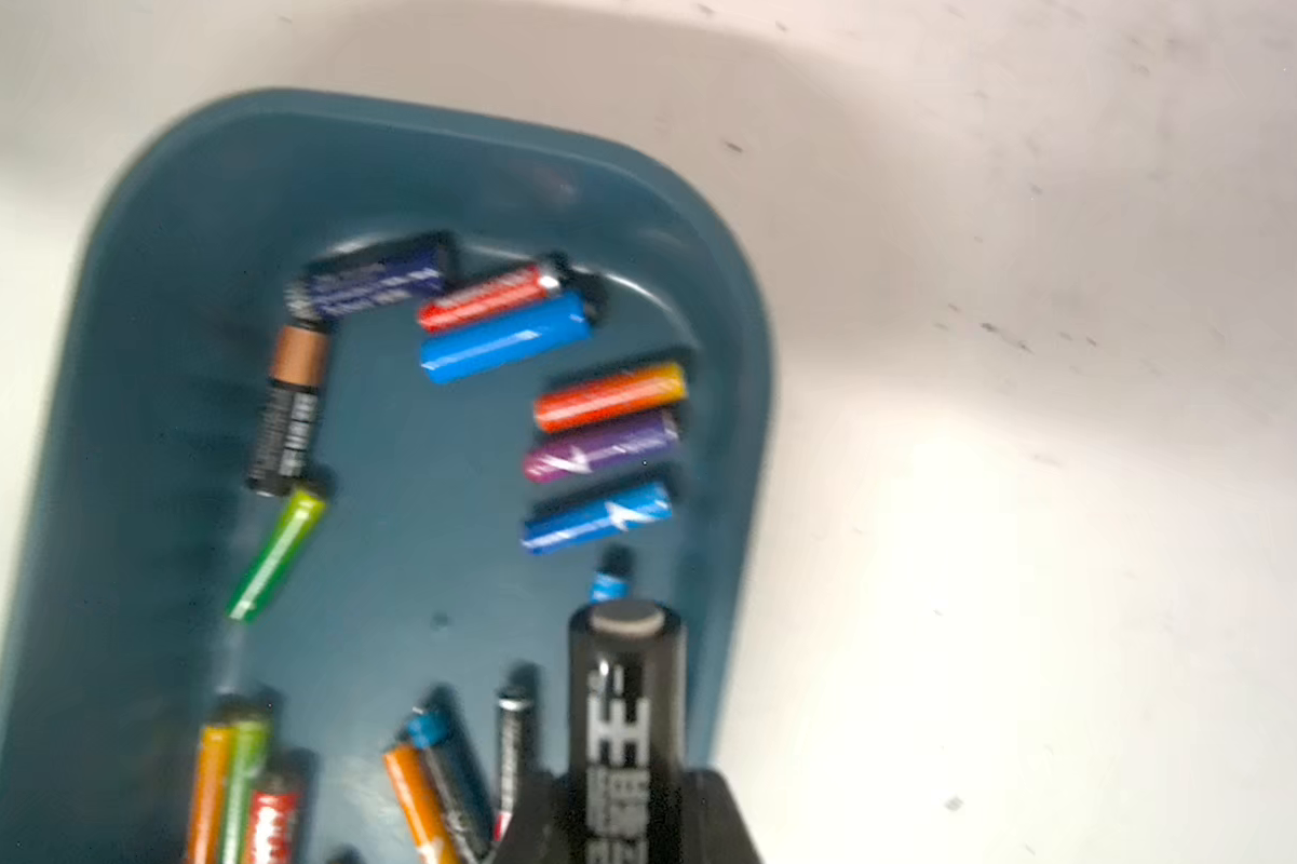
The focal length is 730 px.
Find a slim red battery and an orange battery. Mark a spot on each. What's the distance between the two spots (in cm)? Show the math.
Slim red battery: at (527, 285), depth ~ 20.5 cm
Orange battery: at (656, 385), depth ~ 20.3 cm
Gap across the image ~ 4.4 cm
Depth gap = 20.5 - 20.3 = 0.2 cm
Straight-line distance = sqrt(gap across the image**2 + depth gap**2) = sqrt(4.4**2 + 0.2**2) = 4.4 cm
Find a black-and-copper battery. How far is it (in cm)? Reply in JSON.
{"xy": [304, 339], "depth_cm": 21.4}
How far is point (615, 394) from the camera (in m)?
0.20
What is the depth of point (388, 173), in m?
0.19
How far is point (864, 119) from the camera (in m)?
0.21
